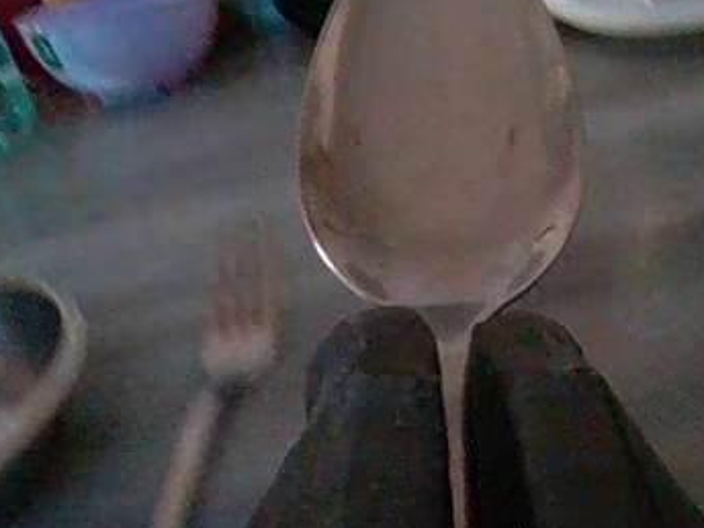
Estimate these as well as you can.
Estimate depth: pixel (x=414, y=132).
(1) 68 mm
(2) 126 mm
2
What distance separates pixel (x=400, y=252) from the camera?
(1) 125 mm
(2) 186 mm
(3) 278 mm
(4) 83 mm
1
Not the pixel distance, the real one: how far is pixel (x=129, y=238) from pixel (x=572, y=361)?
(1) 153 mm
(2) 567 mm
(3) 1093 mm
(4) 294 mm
4
